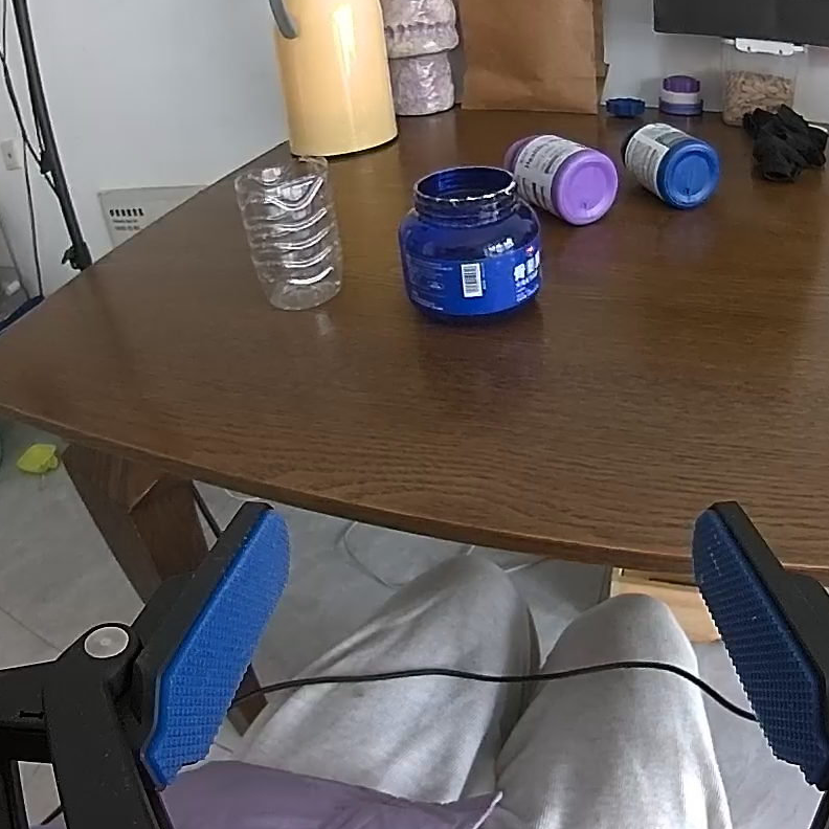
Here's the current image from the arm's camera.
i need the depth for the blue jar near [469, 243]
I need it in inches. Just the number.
14.5
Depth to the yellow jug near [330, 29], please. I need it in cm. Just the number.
66.6
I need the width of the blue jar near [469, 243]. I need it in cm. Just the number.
8.5
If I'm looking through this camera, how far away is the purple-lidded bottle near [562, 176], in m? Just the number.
0.486
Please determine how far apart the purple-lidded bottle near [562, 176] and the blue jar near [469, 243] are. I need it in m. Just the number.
0.153
